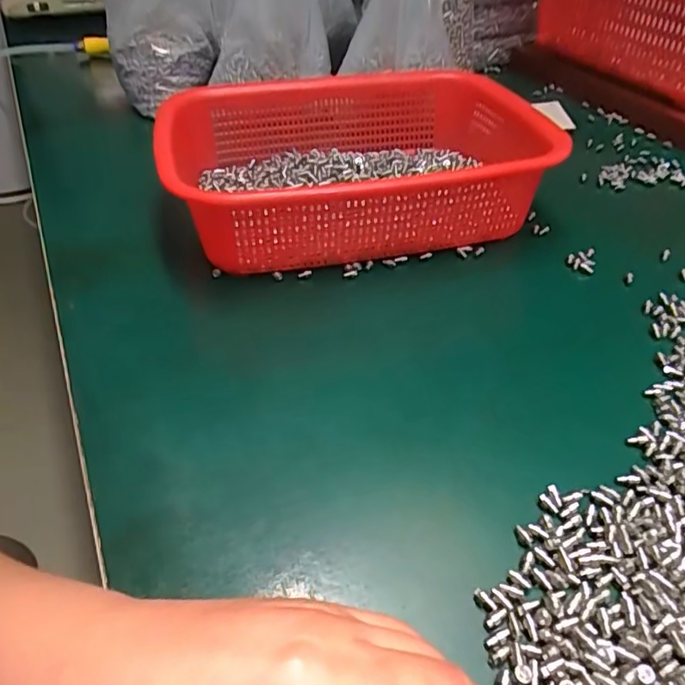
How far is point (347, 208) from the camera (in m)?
0.404
